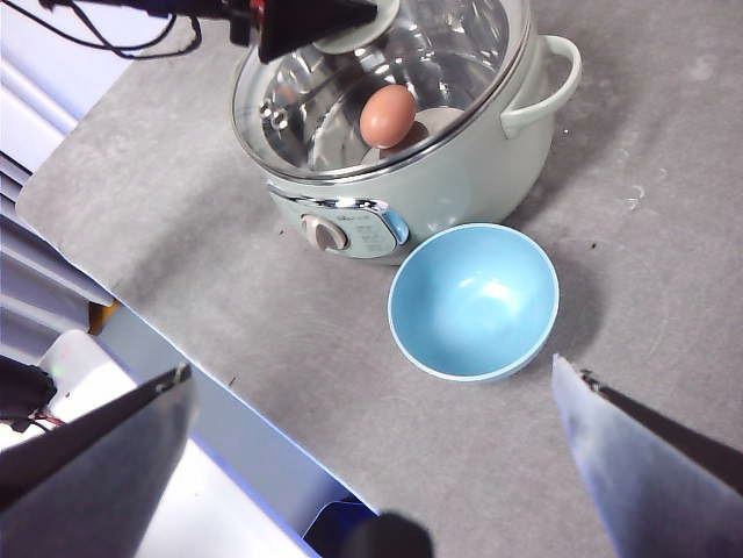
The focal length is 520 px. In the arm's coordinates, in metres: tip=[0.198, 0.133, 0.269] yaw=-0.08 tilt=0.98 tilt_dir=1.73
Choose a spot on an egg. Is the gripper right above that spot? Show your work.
Egg: pixel (388, 115)
Going straight down, the gripper lands at: (507, 524)
Error right in the image: about -0.048 m
Error up in the image: about 0.296 m
Image right, in the arm's axes = (cos(yaw), sin(yaw)) = (cos(-0.08), sin(-0.08)) = (0.997, -0.080)
Image up, in the arm's axes = (-sin(yaw), cos(yaw)) = (0.080, 0.997)
Move = error right * image right + error up * image up = -0.048 * (0.997, -0.080) + 0.296 * (0.080, 0.997) = (-0.024, 0.299) m
Goal = tip + move = (0.198, 0.133) + (-0.024, 0.299) = (0.174, 0.432) m
Distance to move = sqrt((-0.024)^2 + 0.299^2) = 0.300 m
Lined up (within 0.02 m)? 0.300 >= 0.02, so no
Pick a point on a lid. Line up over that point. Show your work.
Lid: pixel (447, 49)
Going straight down, the gripper lands at: (507, 524)
Error right in the image: about 0.006 m, after correcting for the viewing angle (in raw pixels, the point is left of the landing spot)
Error up in the image: about 0.354 m
Image right, in the arm's axes = (cos(yaw), sin(yaw)) = (cos(-0.08), sin(-0.08)) = (0.997, -0.080)
Image up, in the arm's axes = (-sin(yaw), cos(yaw)) = (0.080, 0.997)
Move = error right * image right + error up * image up = 0.006 * (0.997, -0.080) + 0.354 * (0.080, 0.997) = (0.034, 0.352) m
Goal = tip + move = (0.198, 0.133) + (0.034, 0.352) = (0.232, 0.485) m
Distance to move = sqrt(0.034^2 + 0.352^2) = 0.354 m
Lined up before the move (within 0.02 m)? 0.354 >= 0.02, so no
